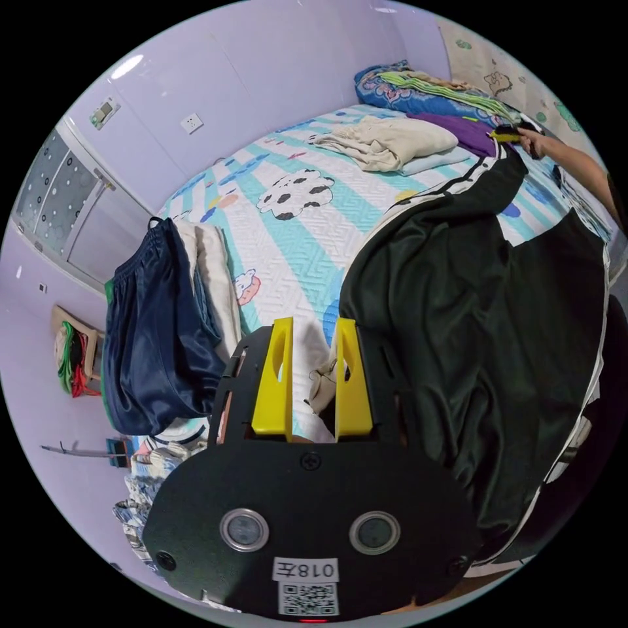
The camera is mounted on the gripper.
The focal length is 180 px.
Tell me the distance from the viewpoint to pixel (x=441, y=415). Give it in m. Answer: ~0.146m
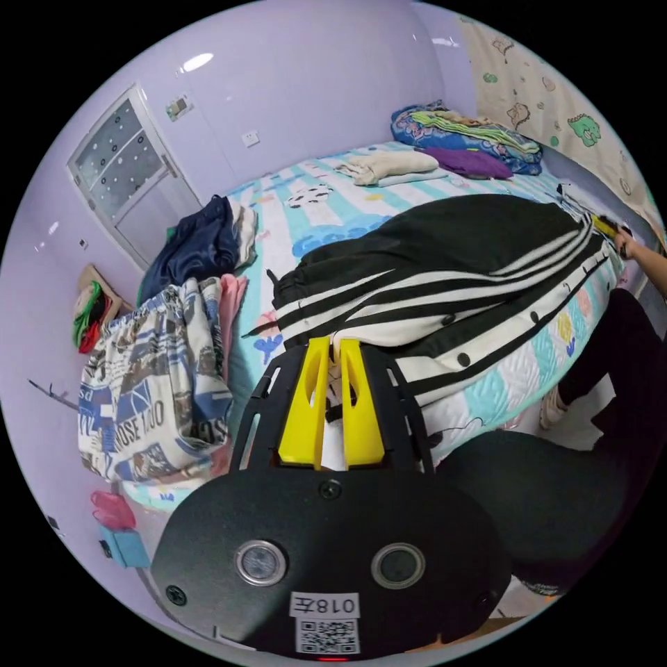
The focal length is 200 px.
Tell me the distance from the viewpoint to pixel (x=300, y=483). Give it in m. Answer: ~0.048m
